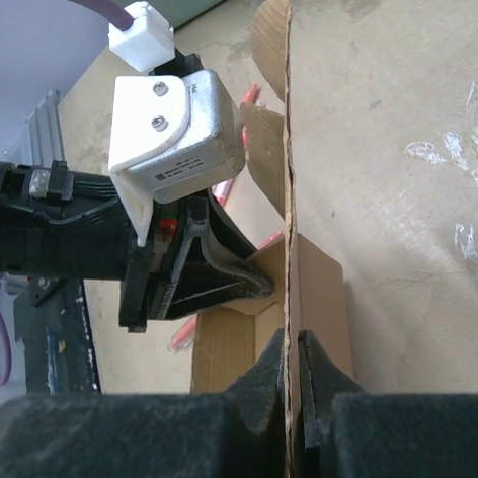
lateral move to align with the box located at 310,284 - Right: 0.9 cm
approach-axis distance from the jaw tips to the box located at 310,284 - 9.1 cm
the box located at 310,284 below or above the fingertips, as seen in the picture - Above
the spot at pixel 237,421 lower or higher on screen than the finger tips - Lower
